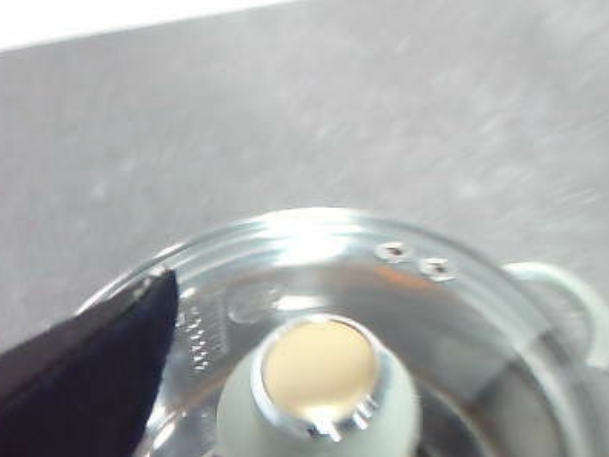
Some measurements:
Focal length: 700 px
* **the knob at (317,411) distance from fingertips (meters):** 0.11
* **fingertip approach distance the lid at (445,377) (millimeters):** 183
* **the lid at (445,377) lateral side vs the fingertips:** right
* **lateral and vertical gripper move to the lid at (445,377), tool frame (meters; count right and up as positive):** [0.02, -0.17]
